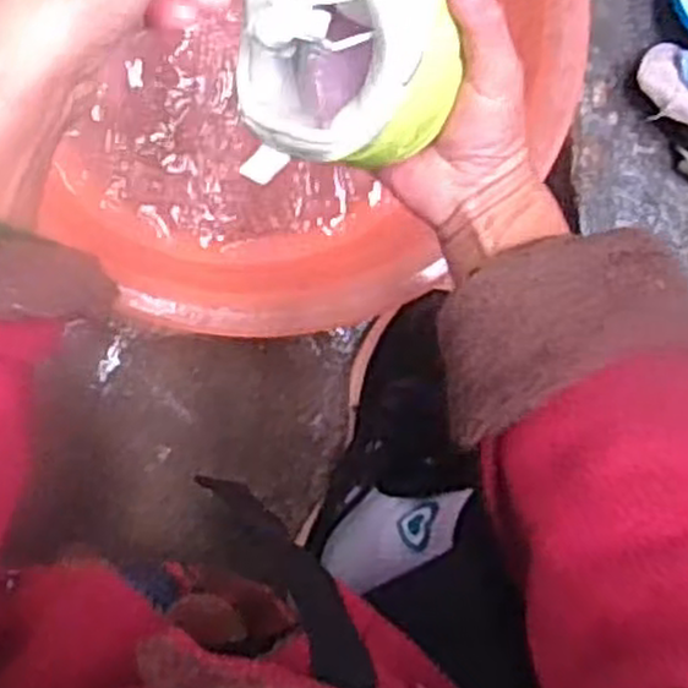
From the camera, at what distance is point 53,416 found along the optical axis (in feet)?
2.25

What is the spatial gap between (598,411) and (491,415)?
0.04 meters

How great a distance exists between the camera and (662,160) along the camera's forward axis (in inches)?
25.21

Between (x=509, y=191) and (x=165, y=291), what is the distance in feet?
0.88

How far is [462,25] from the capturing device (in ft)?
1.27

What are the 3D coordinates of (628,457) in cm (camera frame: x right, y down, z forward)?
(10.1, 3.7, 37.2)

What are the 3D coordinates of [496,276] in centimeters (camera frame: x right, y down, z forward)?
(6.3, -3.2, 40.5)

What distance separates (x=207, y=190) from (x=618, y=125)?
0.953ft

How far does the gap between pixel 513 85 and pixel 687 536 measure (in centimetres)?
19.0

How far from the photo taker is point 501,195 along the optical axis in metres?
0.44

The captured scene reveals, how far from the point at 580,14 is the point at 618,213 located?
0.446ft

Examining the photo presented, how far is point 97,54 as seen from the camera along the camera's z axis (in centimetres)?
27.7

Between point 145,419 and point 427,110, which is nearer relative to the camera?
point 427,110

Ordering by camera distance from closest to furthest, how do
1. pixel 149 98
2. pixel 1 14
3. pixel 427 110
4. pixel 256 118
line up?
1. pixel 1 14
2. pixel 256 118
3. pixel 427 110
4. pixel 149 98

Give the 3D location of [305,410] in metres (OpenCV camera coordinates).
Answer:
(-0.034, 0.048, 0.734)

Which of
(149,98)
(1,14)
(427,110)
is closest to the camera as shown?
(1,14)

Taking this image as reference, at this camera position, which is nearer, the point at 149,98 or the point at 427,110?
the point at 427,110

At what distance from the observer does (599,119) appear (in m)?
0.63

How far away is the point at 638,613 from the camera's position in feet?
1.19

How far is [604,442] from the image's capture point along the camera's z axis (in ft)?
1.24

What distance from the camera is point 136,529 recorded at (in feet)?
2.26

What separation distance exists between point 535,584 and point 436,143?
0.19 metres

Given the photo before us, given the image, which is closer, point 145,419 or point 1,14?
point 1,14
